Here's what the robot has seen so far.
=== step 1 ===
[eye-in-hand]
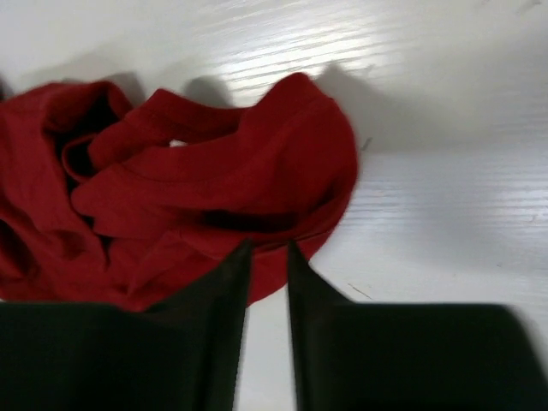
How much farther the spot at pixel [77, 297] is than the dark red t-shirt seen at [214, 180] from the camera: 0.21 m.
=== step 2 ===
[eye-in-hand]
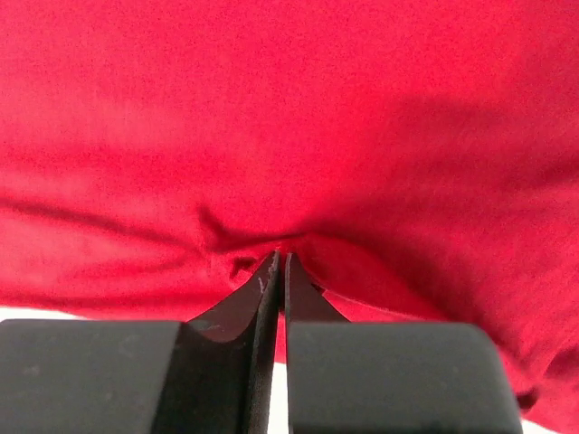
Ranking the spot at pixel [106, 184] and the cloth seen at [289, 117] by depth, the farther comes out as the spot at pixel [106, 184].
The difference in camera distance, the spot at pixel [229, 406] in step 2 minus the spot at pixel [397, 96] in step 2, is -0.07 m.
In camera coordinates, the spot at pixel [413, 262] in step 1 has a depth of 0.19 m.
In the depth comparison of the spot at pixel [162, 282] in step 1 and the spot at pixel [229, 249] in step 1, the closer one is the spot at pixel [229, 249] in step 1.
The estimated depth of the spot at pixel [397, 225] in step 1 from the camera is 0.19 m.
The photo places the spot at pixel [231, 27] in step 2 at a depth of 0.12 m.
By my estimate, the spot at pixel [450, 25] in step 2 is 0.11 m from the camera.
